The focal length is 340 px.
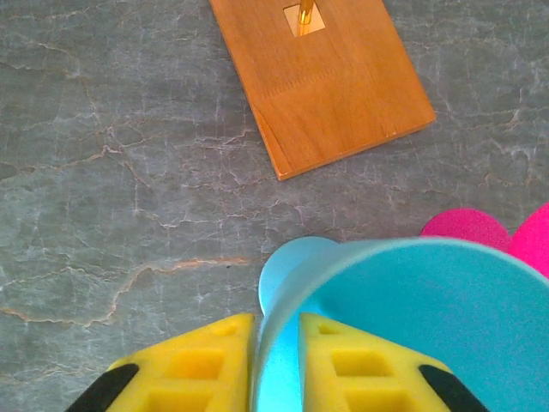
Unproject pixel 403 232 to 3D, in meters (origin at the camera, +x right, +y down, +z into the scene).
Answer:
(0.092, 0.021, 0.245)

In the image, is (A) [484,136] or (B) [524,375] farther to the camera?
(A) [484,136]

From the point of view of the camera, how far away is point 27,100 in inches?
10.07

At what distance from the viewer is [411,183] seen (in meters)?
0.251

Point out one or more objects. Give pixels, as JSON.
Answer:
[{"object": "teal wine glass", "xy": [412, 318]}]

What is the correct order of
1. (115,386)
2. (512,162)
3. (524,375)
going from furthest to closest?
(512,162) → (524,375) → (115,386)

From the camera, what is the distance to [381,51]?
0.243 metres

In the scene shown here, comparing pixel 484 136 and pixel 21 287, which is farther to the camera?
pixel 484 136

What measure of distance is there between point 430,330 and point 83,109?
272mm

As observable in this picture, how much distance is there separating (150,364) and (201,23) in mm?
270

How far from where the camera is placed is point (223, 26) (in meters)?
0.245

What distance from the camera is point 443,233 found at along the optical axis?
9.60 inches

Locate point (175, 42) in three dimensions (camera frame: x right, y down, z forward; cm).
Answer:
(-8.1, -12.7, 26.4)

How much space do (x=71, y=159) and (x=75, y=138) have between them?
16mm

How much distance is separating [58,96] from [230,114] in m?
0.134

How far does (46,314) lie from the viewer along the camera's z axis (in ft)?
0.767

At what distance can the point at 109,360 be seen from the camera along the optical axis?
0.230 meters

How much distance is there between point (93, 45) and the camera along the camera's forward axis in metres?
0.263
